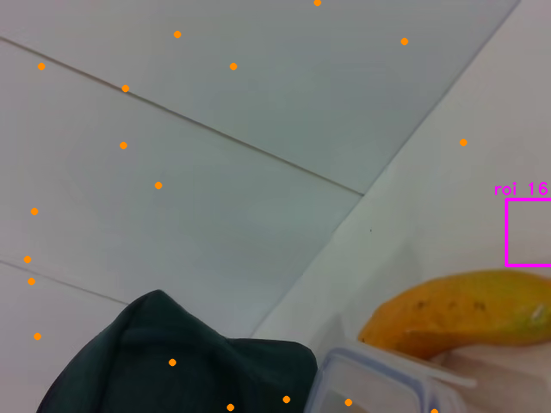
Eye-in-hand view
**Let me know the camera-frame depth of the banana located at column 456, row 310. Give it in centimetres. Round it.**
roughly 26 cm

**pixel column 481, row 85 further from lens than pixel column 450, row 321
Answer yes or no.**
yes

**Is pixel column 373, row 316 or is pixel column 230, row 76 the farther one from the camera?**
pixel column 230, row 76

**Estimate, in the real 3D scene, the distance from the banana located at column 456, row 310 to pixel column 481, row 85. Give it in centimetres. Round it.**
roughly 23 cm

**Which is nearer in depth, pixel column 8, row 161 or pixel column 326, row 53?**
pixel column 326, row 53

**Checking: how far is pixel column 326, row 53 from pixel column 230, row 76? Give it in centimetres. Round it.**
roughly 9 cm

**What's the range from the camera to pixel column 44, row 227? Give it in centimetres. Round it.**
roughly 69 cm

